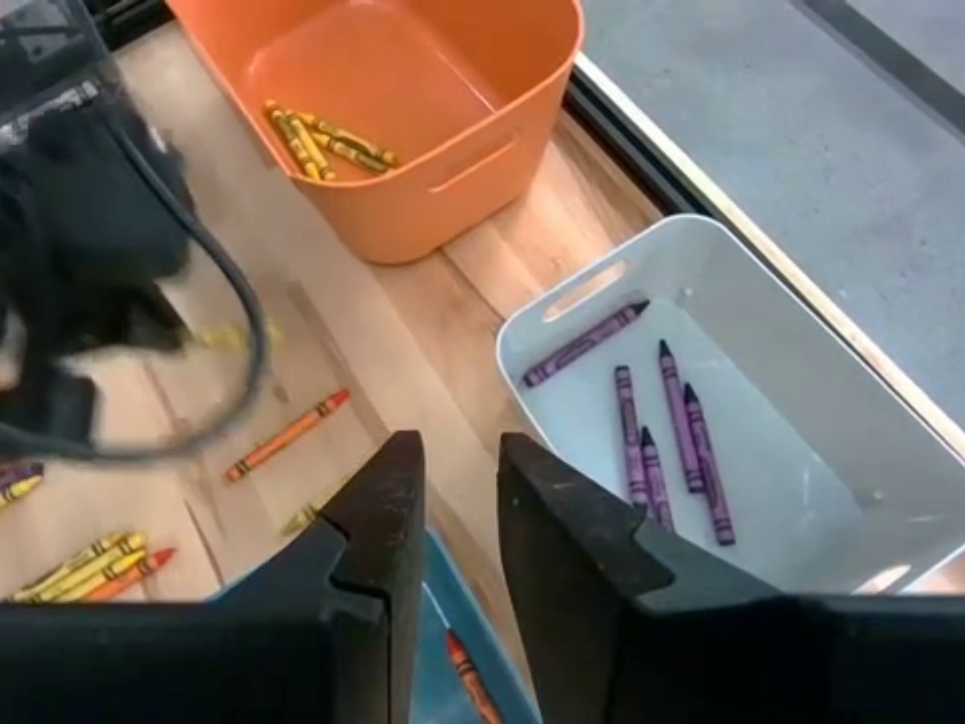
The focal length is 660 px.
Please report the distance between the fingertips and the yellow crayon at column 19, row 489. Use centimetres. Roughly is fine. 41 centimetres
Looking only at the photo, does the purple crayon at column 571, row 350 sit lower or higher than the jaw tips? higher
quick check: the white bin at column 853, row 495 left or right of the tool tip right
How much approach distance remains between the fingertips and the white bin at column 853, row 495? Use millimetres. 201 millimetres
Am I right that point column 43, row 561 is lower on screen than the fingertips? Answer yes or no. yes
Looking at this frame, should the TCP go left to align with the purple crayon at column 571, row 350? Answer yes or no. no
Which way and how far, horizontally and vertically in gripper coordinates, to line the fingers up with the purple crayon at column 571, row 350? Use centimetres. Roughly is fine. 9 centimetres right, 8 centimetres down
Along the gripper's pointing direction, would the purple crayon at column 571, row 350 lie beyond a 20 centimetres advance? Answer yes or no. yes
